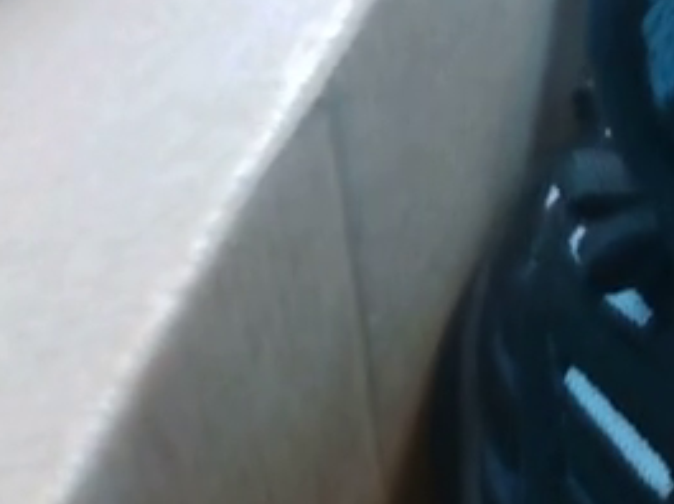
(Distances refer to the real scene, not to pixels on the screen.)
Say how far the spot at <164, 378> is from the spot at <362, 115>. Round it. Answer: 5 centimeters
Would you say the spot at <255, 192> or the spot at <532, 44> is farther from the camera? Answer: the spot at <532, 44>
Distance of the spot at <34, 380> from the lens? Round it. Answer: 17 centimeters
